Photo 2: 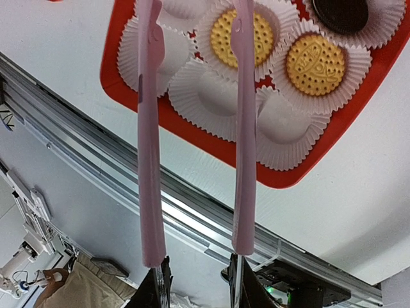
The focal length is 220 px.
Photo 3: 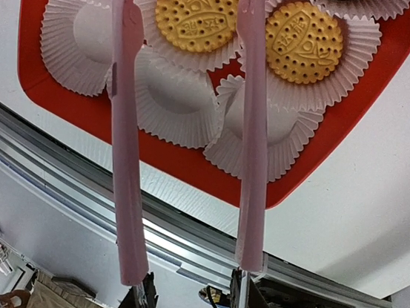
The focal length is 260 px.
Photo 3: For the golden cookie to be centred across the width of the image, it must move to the left.
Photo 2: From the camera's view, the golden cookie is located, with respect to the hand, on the right.
